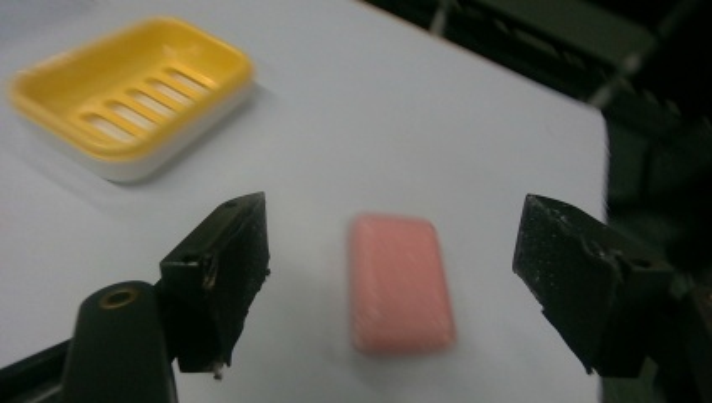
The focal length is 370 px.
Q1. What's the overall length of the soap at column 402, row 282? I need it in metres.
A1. 0.078 m

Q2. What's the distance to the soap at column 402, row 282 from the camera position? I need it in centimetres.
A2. 19.7 cm

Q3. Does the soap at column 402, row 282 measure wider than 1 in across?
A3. yes

